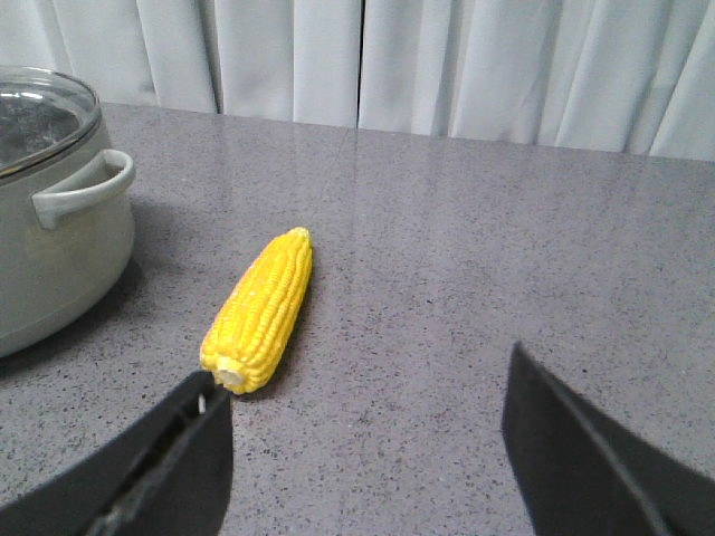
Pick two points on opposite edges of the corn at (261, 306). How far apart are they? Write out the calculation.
Physical size: about 4.8 cm
Opposite edges: (233, 292), (294, 323)
Size in the image = sqrt((294 - 233)^2 + (323 - 292)^2) = 68 px
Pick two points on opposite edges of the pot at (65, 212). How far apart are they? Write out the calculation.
Physical size: about 19.6 cm
Opposite edges: (67, 76), (67, 323)
Size in the image = 323 - 76 = 247 px
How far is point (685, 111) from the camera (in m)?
0.685
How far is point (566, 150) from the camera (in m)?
0.731
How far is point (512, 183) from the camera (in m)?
0.644
